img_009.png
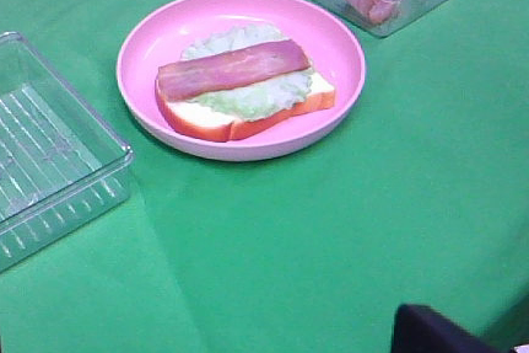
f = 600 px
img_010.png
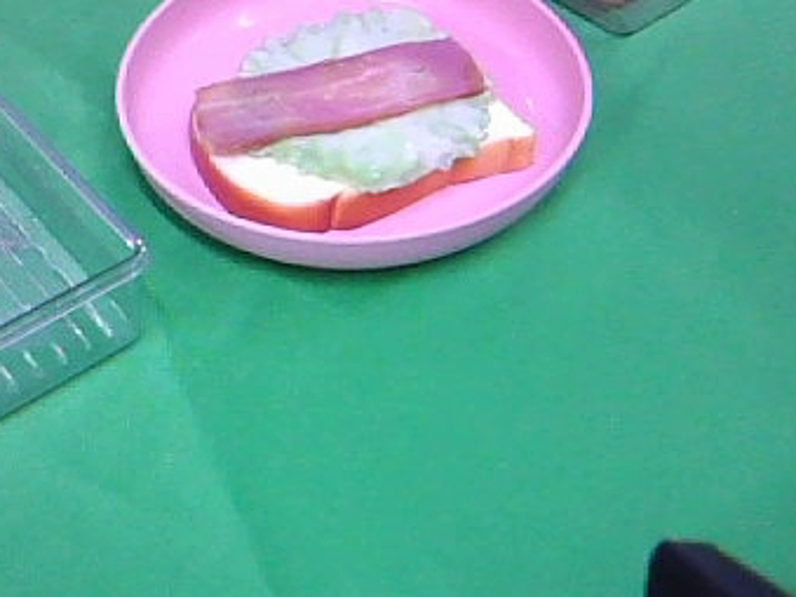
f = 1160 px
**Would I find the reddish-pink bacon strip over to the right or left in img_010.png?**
Left.

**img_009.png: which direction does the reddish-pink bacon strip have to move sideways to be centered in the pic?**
Right.

